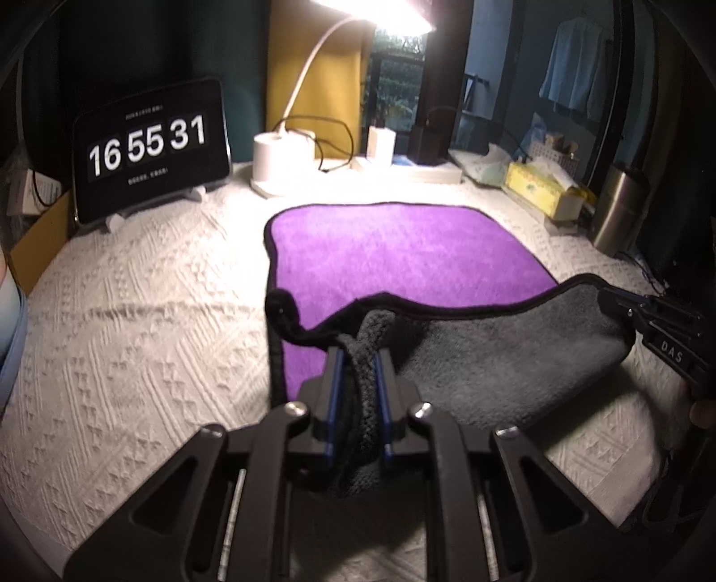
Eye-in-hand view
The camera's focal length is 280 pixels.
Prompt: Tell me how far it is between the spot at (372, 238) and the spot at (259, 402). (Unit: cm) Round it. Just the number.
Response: 19

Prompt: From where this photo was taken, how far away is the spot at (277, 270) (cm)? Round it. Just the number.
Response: 22

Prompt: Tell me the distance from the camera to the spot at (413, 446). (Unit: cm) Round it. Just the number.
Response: 7

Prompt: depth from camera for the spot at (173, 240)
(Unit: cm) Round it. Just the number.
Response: 24

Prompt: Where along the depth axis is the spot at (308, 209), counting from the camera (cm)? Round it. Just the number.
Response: 30

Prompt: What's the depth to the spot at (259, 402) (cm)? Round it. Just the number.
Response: 14

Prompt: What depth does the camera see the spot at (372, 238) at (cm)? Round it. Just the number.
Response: 27

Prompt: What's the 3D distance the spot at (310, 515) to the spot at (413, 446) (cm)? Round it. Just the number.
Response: 8

